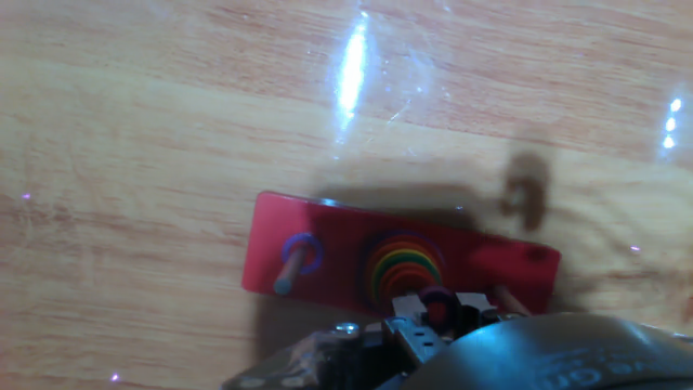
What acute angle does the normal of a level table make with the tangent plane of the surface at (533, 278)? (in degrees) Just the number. 89
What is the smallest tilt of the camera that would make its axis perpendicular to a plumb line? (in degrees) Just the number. 82
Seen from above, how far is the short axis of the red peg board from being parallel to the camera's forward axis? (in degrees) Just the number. 12
